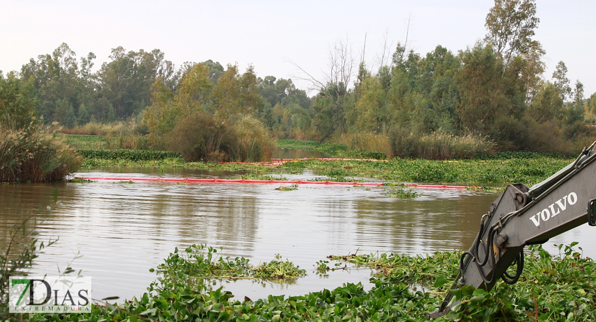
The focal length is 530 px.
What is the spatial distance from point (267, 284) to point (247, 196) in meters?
7.72

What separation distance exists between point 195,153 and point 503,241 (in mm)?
23706

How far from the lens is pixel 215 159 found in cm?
2567

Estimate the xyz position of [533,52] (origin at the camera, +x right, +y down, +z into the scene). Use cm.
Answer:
(2244, -1029, 5006)

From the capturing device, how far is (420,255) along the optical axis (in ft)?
22.6

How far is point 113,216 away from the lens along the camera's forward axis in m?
9.70

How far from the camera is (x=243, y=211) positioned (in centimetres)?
1080

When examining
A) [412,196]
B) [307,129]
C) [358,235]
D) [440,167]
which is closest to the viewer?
[358,235]

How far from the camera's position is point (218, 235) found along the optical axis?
8.19 meters

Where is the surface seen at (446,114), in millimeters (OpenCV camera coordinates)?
(10435, -3302, 37000)

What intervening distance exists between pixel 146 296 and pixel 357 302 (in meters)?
1.80

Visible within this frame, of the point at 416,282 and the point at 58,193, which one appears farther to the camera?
the point at 58,193

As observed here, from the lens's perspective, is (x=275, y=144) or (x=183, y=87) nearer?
(x=275, y=144)

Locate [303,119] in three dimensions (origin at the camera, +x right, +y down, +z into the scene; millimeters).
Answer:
(697, -5082, 65125)

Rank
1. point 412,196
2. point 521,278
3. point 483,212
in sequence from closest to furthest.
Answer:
point 521,278
point 483,212
point 412,196

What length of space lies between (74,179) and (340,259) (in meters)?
11.8

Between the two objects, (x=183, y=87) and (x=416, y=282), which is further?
(x=183, y=87)

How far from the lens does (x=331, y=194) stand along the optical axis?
14.4m

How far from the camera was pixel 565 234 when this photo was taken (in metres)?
9.05

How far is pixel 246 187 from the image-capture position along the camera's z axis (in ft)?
51.3

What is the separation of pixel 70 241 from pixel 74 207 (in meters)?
3.53

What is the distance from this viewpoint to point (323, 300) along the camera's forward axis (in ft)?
15.5

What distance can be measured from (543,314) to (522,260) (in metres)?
0.79
